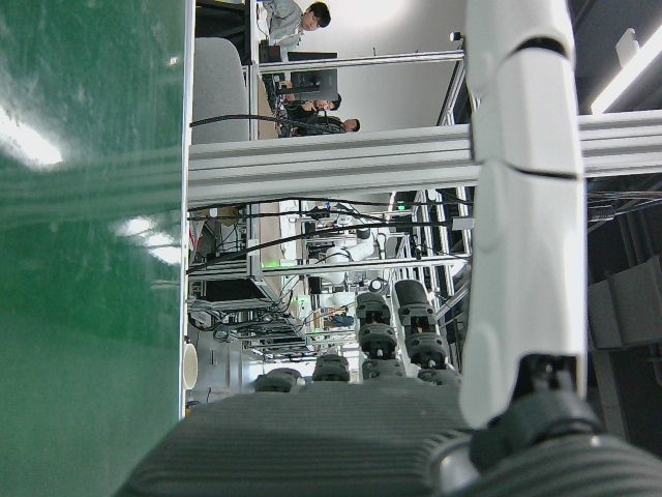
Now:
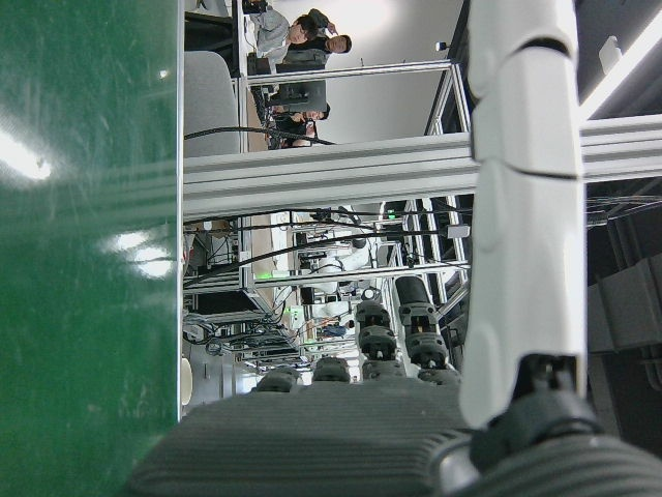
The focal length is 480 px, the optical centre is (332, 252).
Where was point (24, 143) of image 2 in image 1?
[29, 126]
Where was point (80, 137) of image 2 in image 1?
[86, 121]
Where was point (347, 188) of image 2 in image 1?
[354, 178]
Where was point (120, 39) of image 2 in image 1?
[128, 24]
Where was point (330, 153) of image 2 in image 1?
[338, 142]
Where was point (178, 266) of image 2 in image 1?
[184, 253]
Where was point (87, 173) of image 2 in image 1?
[93, 158]
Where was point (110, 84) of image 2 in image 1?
[117, 69]
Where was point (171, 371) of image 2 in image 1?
[175, 356]
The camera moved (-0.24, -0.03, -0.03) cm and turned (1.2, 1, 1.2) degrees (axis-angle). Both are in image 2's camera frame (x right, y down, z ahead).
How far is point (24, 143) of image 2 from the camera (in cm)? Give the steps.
In image 1: (29, 126)
Lens distortion: small
Without the rotation = (29, 126) rotated by (-1.2, -1, -1.2) degrees = (16, 142)
Parallax in x = 16 - 24 = -8 px, too small to triangulate
Depth ≈ 16.4 cm
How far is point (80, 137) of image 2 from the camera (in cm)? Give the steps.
In image 1: (86, 121)
Lens distortion: small
Without the rotation = (86, 121) rotated by (-1.2, -1, -1.2) degrees = (74, 136)
Parallax in x = 74 - 80 = -6 px, too small to triangulate
Depth ≈ 20.7 cm
